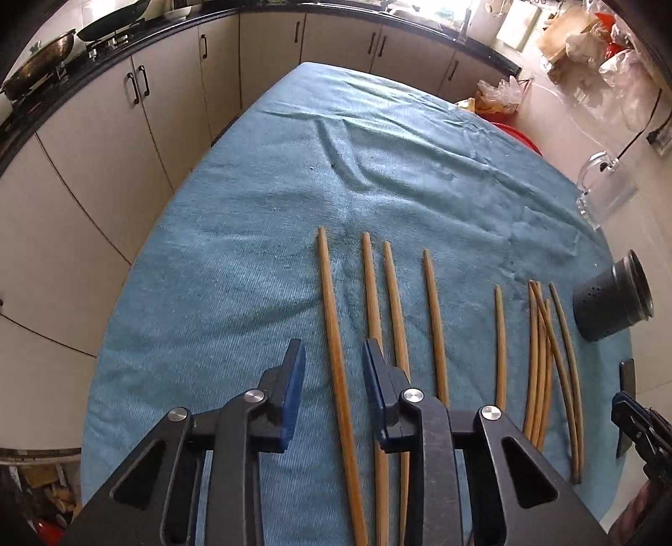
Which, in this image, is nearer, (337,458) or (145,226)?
(337,458)

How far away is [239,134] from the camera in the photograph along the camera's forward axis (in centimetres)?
21.5

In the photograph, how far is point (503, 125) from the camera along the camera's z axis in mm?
644

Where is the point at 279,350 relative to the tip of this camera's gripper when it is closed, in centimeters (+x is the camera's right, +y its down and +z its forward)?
(-3.1, 0.6, 1.1)

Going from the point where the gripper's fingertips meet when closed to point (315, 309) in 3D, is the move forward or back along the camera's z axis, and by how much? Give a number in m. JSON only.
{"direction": "forward", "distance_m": 0.026}

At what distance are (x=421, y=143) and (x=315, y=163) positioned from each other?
0.14 m

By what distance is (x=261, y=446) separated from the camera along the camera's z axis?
6.8 cm

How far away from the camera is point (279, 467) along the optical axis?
0.11 meters

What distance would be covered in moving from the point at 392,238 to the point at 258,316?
111mm

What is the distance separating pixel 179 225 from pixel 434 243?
19.7 cm

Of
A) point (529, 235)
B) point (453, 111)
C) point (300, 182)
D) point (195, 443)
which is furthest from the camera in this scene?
point (453, 111)

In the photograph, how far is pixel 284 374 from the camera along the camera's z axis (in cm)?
9.3

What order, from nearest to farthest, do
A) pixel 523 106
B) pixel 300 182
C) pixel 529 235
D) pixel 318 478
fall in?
1. pixel 318 478
2. pixel 300 182
3. pixel 529 235
4. pixel 523 106

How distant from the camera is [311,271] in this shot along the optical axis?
0.546ft

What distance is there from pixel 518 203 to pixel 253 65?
4.859 feet

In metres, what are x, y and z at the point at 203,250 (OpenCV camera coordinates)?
(-0.088, -0.020, 0.158)

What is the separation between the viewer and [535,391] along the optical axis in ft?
0.49

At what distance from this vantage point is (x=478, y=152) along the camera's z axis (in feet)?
0.94

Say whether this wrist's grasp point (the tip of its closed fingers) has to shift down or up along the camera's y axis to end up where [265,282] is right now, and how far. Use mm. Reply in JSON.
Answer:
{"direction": "up", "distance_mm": 33}

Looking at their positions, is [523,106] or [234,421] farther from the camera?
[523,106]

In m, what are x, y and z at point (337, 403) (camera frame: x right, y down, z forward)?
(0.002, 0.068, 0.132)

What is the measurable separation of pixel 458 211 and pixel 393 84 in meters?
0.29

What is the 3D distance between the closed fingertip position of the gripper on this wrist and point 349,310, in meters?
0.04

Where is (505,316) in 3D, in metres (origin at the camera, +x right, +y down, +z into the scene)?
(0.144, 0.030, 0.181)

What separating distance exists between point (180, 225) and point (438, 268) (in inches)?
7.71

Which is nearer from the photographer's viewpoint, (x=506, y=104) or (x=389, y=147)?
(x=389, y=147)

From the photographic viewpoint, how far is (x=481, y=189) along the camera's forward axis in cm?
24.7
